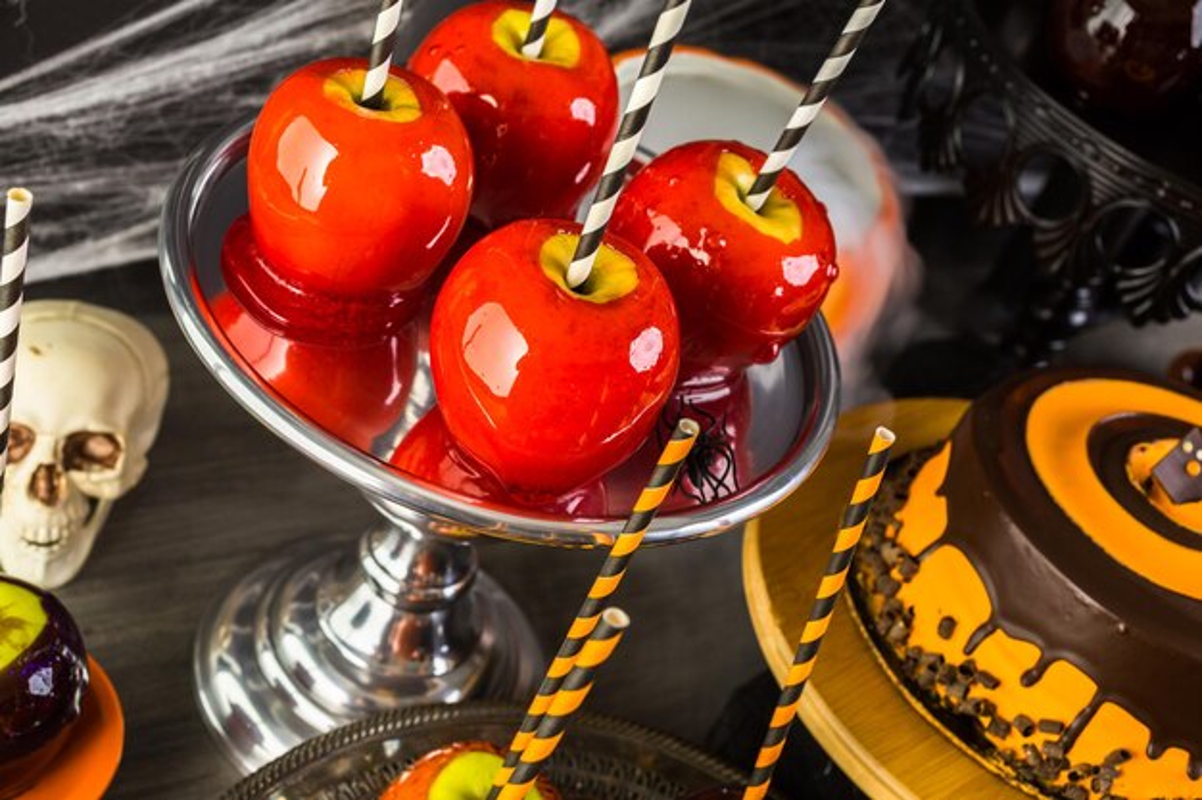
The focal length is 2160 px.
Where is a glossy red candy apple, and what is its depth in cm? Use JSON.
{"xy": [352, 192], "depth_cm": 61.5}
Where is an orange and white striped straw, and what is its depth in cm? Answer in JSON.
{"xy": [605, 580], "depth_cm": 59.9}
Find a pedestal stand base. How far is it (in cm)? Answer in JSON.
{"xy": [310, 664], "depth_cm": 77.6}
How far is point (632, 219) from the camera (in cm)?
66.6
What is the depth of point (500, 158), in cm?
67.3
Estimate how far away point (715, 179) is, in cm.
66.2
